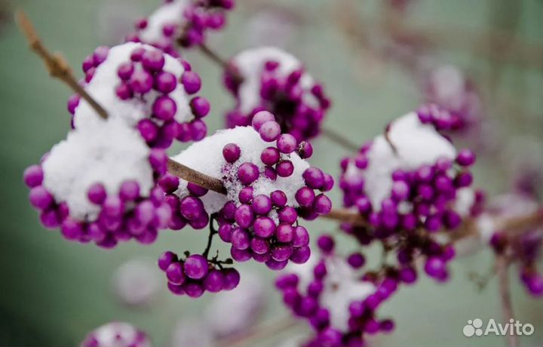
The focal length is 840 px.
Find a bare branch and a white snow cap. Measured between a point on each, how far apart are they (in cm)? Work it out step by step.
Bare branch: at (55, 62), depth ~ 13.5 cm
White snow cap: at (250, 153), depth ~ 16.7 cm
Offset across the image ~ 3.4 cm
Depth offset = 16.7 - 13.5 = 3.2 cm
Distance = sqrt(offset across the image**2 + depth offset**2) = sqrt(3.4**2 + 3.2**2) = 4.7 cm
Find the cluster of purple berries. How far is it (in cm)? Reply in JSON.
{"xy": [271, 210], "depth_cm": 16.4}
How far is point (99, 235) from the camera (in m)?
0.14
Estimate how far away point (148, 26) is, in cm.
21.5
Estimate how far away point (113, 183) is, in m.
0.14
